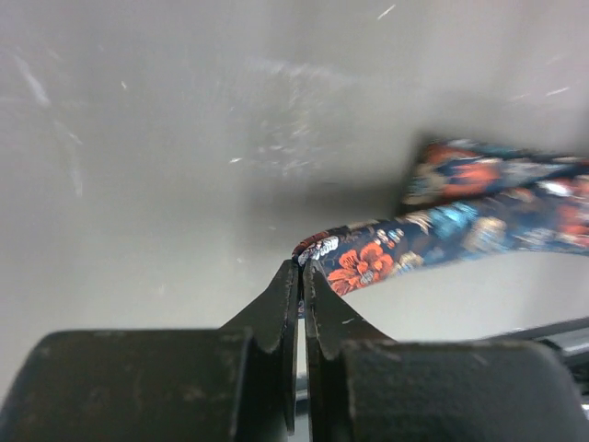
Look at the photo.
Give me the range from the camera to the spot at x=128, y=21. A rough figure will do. 13 centimeters.
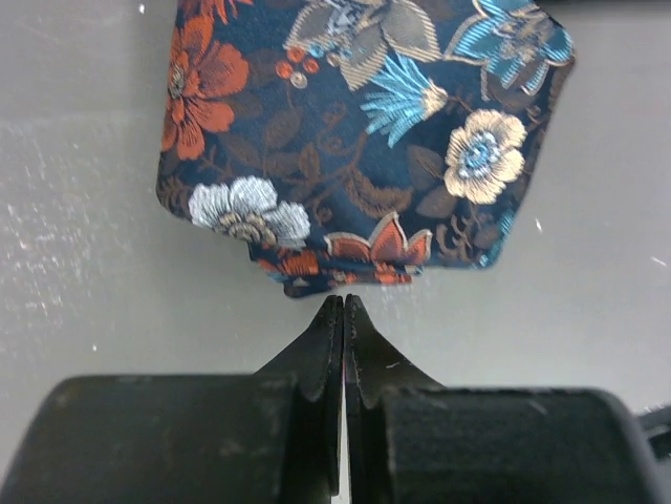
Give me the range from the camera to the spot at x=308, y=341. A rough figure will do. 10 centimeters.
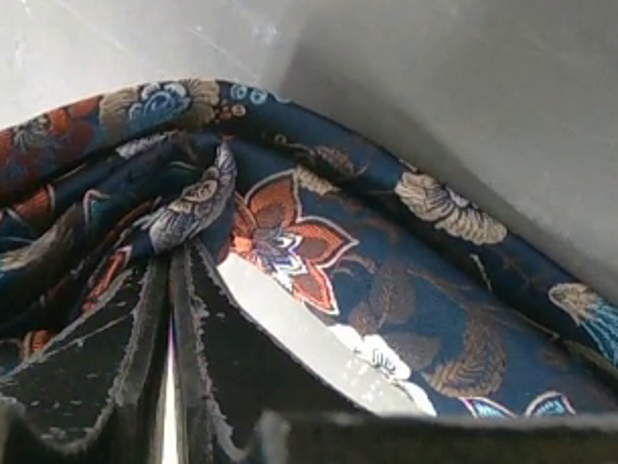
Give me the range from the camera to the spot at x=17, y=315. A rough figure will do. 12 centimeters.
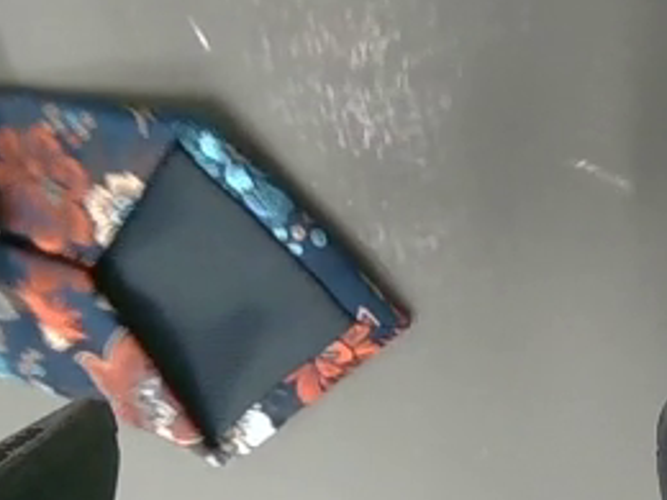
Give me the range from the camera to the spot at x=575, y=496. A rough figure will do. 19 centimeters.
